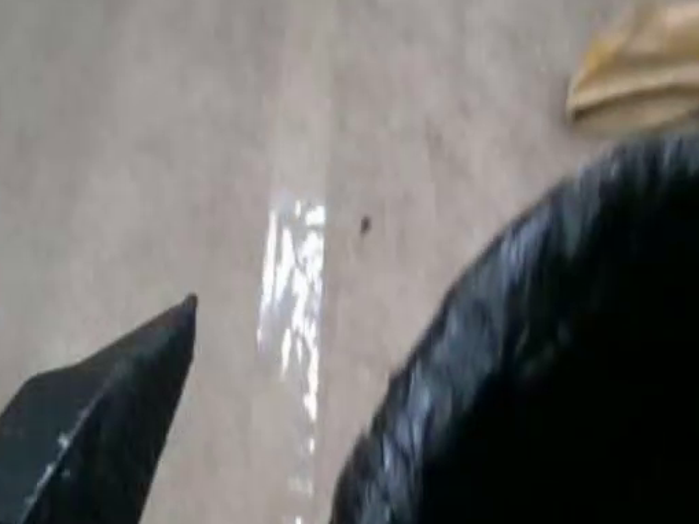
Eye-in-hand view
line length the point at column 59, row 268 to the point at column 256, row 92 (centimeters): 19
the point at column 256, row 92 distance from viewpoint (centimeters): 58
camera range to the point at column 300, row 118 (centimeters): 57
